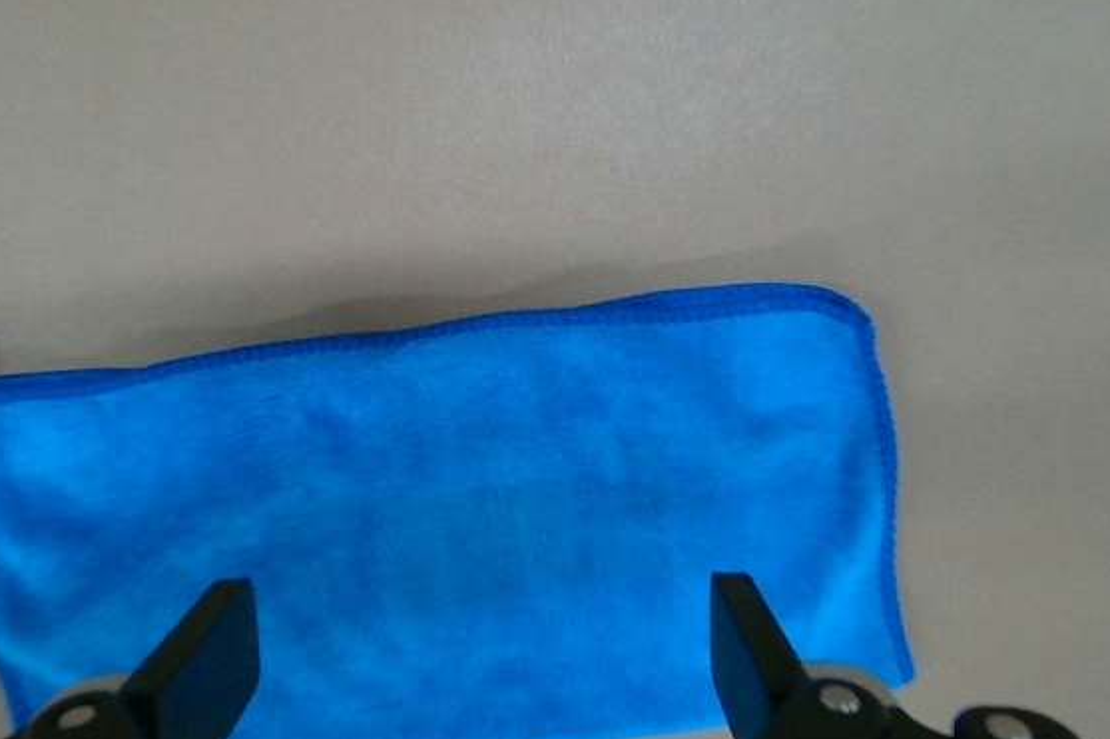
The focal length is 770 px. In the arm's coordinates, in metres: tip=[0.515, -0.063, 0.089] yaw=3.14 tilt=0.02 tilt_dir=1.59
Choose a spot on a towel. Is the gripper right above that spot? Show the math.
Towel: pixel (479, 514)
Going straight down, the gripper lands at: (498, 464)
Offset right in the image ≈ -0.006 m
Offset up in the image ≈ -0.017 m
Image right, in the arm's axes = (cos(yaw), sin(yaw)) = (cos(3.14), sin(3.14)) = (-1.000, 0.002)
Image up, in the arm's axes = (-sin(yaw), cos(yaw)) = (-0.002, -1.000)
Move = offset right × image right + offset up × image up = -0.006 × (-1.000, 0.002) + (-0.017) × (-0.002, -1.000) = (0.006, 0.017) m
Target = tip + move = (0.515, -0.063) + (0.006, 0.017) = (0.521, -0.046) m
Distance to move = √(0.006² + 0.017²) = 0.018 m
Lined up (within 0.02 m)? 0.018 < 0.02, so yes
